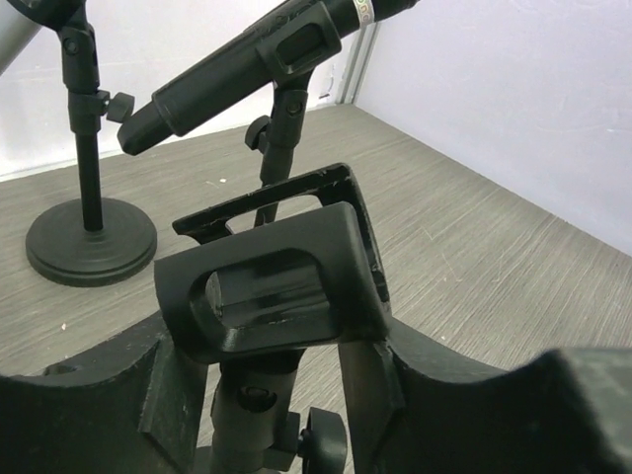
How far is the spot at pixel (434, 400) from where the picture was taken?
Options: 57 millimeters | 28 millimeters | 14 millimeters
57 millimeters
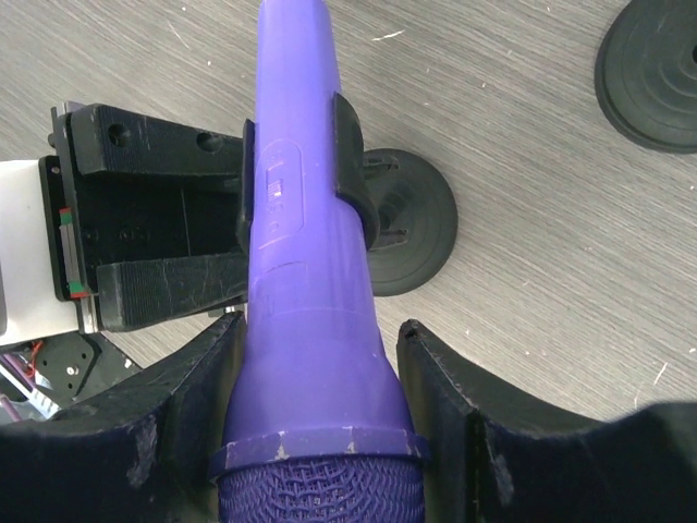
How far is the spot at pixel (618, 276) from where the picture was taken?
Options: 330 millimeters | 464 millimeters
330 millimeters
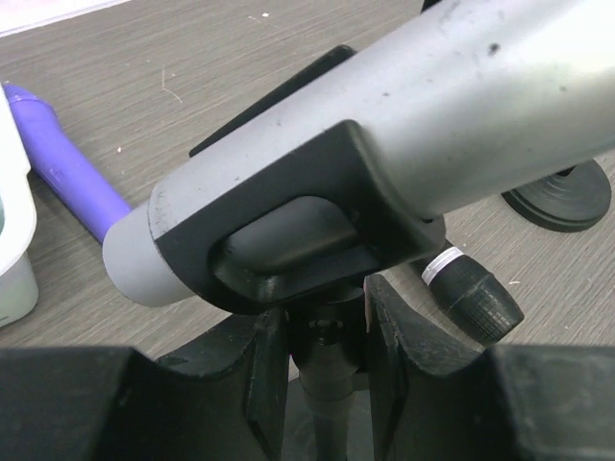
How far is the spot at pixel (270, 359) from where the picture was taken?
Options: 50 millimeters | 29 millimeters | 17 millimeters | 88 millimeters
88 millimeters
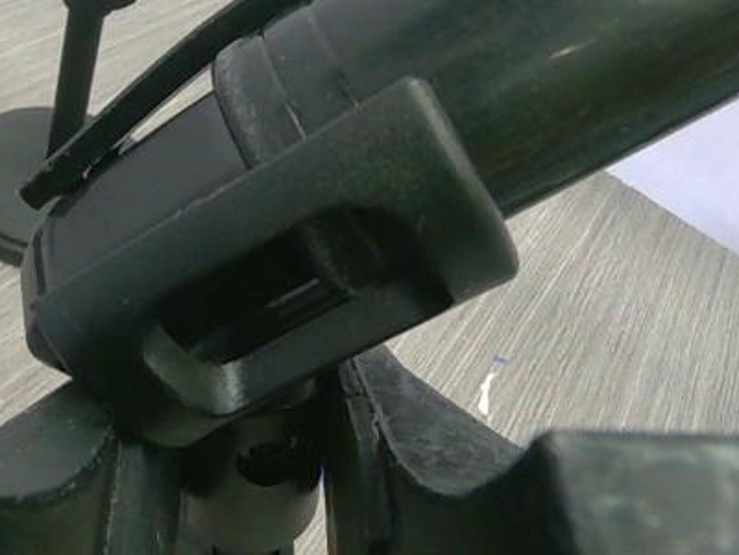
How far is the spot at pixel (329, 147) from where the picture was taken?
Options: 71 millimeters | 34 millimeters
71 millimeters
